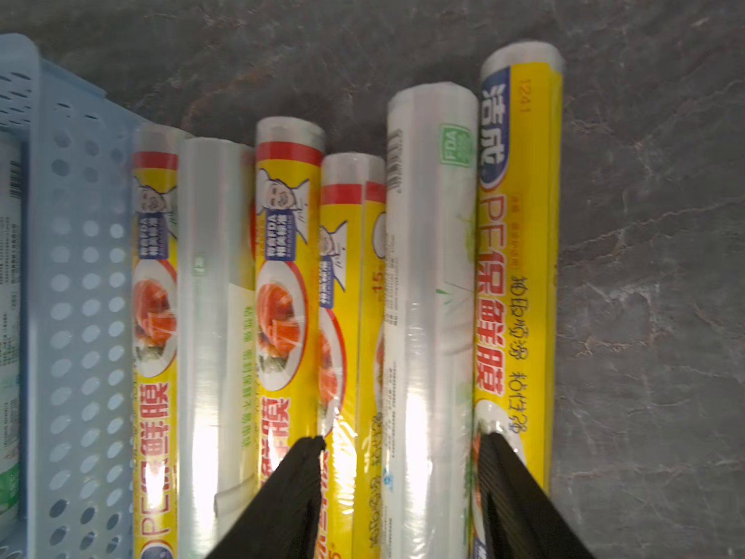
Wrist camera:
<question>How far forward along the tool axis does the outermost silvery-white roll seen at (431, 119) sit relative to the gripper's fingertips?</question>
<answer>Around 114 mm forward.</answer>
<question>Seen from my wrist camera, is the outermost silvery-white roll seen at (431, 119) above or below my line, and how far?</question>
<answer>Jog 78 mm up.</answer>
<question>Should you shift left or right to be lined up with the outermost silvery-white roll seen at (431, 119)?</question>
<answer>Right.</answer>
